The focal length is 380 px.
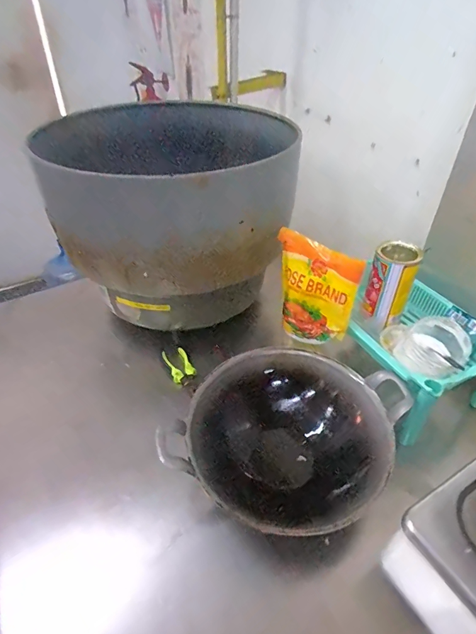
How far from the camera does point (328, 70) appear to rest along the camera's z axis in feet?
3.17

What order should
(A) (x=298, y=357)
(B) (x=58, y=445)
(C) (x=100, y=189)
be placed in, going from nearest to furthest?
(C) (x=100, y=189) → (A) (x=298, y=357) → (B) (x=58, y=445)

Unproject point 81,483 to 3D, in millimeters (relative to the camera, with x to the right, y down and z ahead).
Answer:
(-351, 375, 863)

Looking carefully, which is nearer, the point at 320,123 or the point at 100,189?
the point at 100,189

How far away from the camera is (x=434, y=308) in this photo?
2.224 feet

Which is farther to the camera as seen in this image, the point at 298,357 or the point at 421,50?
the point at 421,50

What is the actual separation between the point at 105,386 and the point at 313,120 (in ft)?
2.84

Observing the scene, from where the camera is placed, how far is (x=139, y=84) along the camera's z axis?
164.5 cm

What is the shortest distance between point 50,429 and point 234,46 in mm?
985

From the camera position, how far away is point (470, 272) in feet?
2.15

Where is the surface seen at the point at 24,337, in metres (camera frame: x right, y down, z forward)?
(-0.456, 0.044, 0.823)

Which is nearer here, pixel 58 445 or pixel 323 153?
pixel 58 445

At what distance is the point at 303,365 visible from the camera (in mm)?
628

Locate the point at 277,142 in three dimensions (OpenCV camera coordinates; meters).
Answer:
(0.085, -0.378, 0.832)

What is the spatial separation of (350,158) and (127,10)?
1.39 m

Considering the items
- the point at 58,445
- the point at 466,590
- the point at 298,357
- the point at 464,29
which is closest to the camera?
the point at 466,590

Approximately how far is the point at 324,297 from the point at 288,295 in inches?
2.45

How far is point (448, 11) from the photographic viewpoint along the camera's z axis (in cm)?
93.4

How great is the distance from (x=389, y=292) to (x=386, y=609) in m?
0.44

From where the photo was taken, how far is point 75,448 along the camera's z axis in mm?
872

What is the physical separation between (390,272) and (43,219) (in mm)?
567

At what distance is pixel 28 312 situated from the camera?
0.85m

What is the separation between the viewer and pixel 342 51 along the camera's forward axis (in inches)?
37.32
